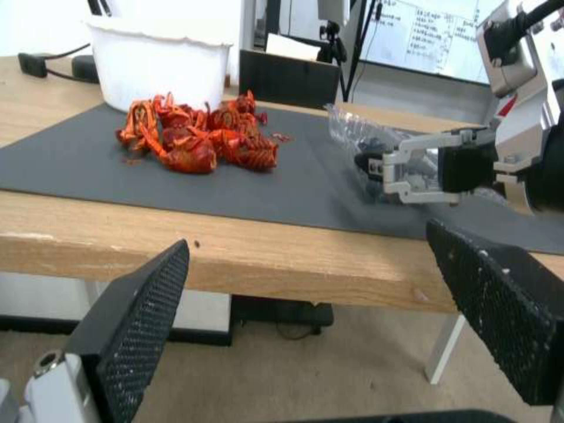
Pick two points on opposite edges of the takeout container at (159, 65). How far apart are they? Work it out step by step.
Real size: about 18.6 cm
Endpoints: (95, 63), (225, 68)
Apparent size = sqrt((225 - 95)^2 + (68 - 63)^2) = 130 px
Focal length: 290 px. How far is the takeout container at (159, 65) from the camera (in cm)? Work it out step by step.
Depth = focal length * real size / apparent size = 290 * 18.6 / 130 = 41.5 cm
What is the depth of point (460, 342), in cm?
130.6
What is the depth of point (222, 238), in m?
0.22
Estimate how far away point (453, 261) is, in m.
0.10
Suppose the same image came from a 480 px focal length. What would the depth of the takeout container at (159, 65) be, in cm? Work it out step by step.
Depth = focal length * real size / apparent size = 480 * 18.6 / 130 = 68.7 cm
